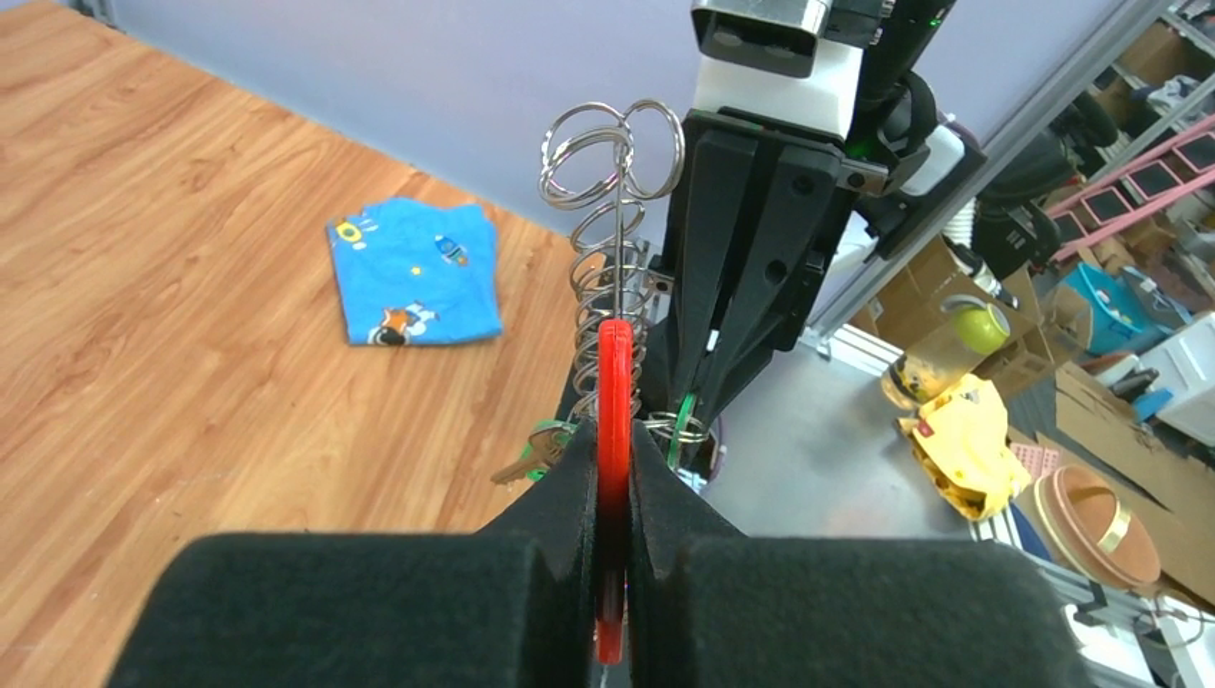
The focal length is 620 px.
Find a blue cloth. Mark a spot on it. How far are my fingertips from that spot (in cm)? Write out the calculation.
Where the fingertips would meet: pixel (615, 427), depth ≈ 14.9 cm
Blue cloth: pixel (416, 250), depth ≈ 66.1 cm
Ahead = object depth − fingertip depth = 66.1 − 14.9 = 51.2 cm
Right of the fingertips ≈ -21.6 cm
Down from the fingertips ≈ -12.6 cm
Distance = √(ahead² + right² + down²) = √(51.2² + (-21.6)² + (-12.6)²) = 57.0 cm
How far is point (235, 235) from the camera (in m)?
0.60
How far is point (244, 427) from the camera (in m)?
0.49
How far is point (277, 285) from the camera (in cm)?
58.4
